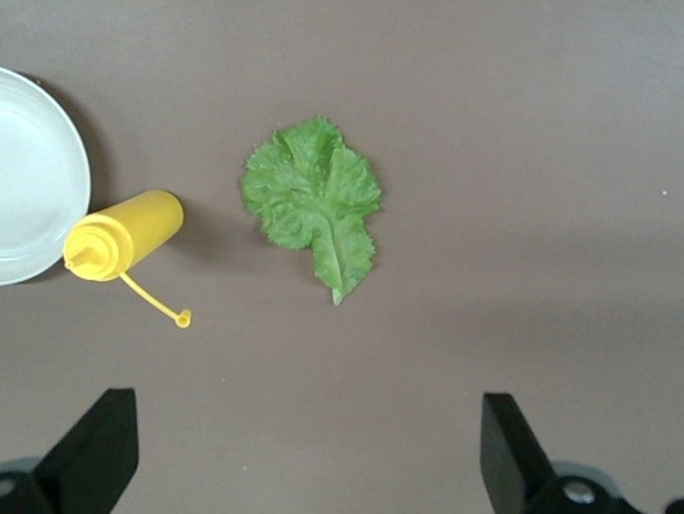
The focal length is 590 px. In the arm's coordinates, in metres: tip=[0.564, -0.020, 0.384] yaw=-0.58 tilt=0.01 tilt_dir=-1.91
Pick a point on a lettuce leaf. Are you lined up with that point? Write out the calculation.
Lettuce leaf: at (310, 189)
Spot straight below the gripper: (336, 207)
Gap right in the picture ≈ -0.023 m
Gap up in the picture ≈ 0.016 m
Picture right, in the arm's axes = (cos(yaw), sin(yaw)) = (cos(-0.58), sin(-0.58)) = (0.836, -0.548)
Picture up, in the arm's axes = (-sin(yaw), cos(yaw)) = (0.548, 0.836)
Move = gap right · picture right + gap up · picture up = -0.023 · (0.836, -0.548) + 0.016 · (0.548, 0.836) = (-0.010, 0.026) m
Target = tip + move = (0.564, -0.020) + (-0.010, 0.026) = (0.554, 0.006) m
Length of the move = √((-0.010)² + 0.026²) = 0.028 m
Lined up (within 0.02 m)? 0.028 ≥ 0.02, so no
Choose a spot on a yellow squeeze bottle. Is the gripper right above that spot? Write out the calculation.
Yellow squeeze bottle: at (111, 239)
Spot straight below the gripper: (336, 207)
Gap right in the picture ≈ -0.149 m
Gap up in the picture ≈ 0.000 m
Picture right, in the arm's axes = (cos(yaw), sin(yaw)) = (cos(-0.58), sin(-0.58)) = (0.836, -0.548)
Picture up, in the arm's axes = (-sin(yaw), cos(yaw)) = (0.548, 0.836)
Move = gap right · picture right + gap up · picture up = -0.149 · (0.836, -0.548) + 0.000 · (0.548, 0.836) = (-0.125, 0.082) m
Target = tip + move = (0.564, -0.020) + (-0.125, 0.082) = (0.439, 0.062) m
Length of the move = √((-0.125)² + 0.082²) = 0.149 m
Lined up (within 0.02 m)? 0.149 ≥ 0.02, so no
